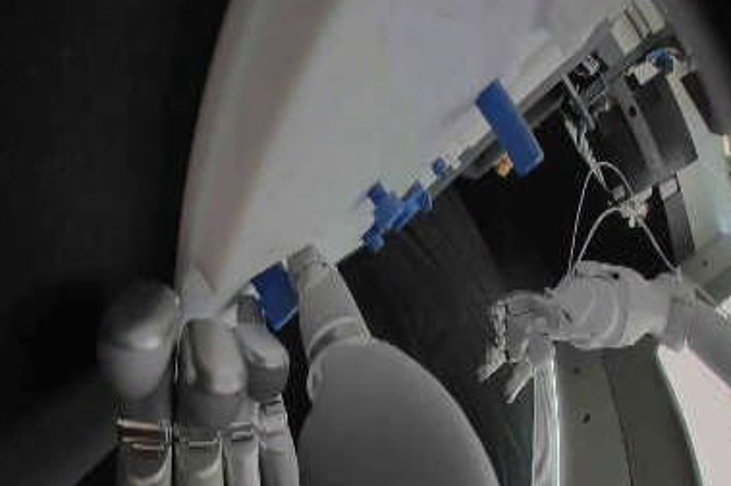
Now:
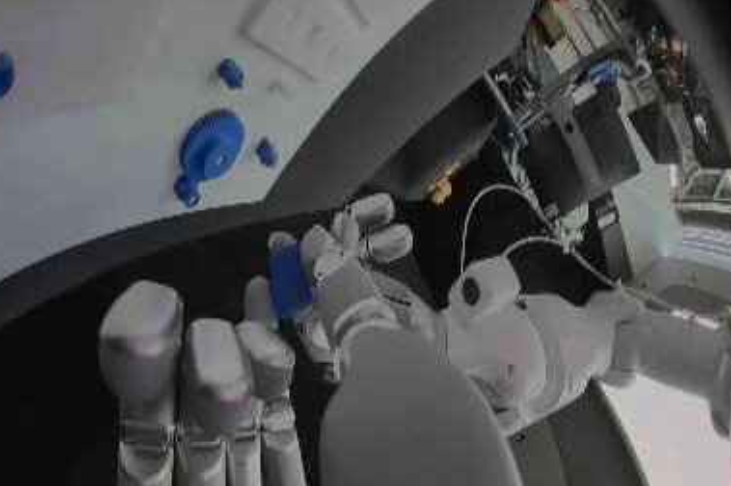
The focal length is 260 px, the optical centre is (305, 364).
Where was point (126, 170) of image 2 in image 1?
[338, 245]
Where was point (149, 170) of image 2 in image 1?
[348, 240]
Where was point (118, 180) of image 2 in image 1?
[331, 252]
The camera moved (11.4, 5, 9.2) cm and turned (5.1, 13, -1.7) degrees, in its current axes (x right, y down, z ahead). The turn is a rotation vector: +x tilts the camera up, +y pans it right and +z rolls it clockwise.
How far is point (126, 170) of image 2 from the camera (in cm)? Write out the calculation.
Same point in image 1: (338, 245)
Lens distortion: too large to triangulate
Depth by eye ≈ 14.7 cm
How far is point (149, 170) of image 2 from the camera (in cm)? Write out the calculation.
Same point in image 1: (348, 240)
Lens distortion: too large to triangulate
Depth by eye ≈ 16.6 cm
